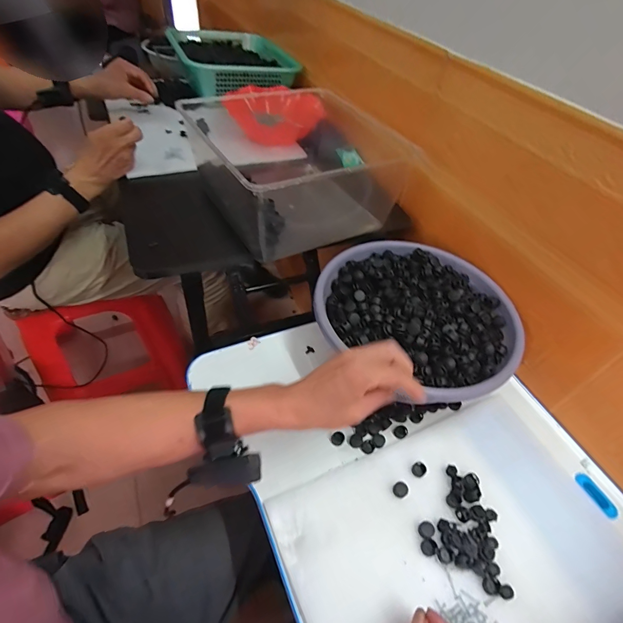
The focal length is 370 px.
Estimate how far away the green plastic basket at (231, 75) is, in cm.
101.0
